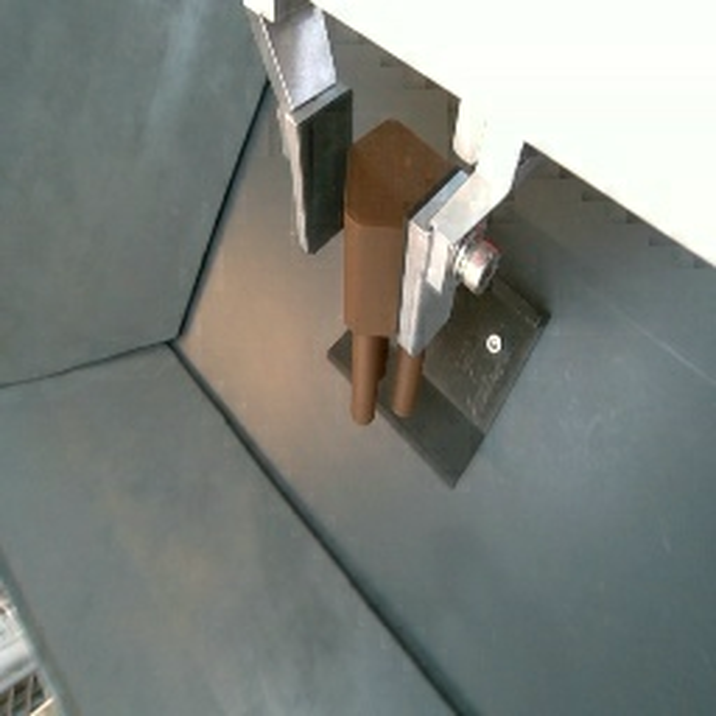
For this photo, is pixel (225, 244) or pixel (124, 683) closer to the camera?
pixel (124, 683)

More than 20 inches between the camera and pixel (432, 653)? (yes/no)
no

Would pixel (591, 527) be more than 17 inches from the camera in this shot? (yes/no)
no

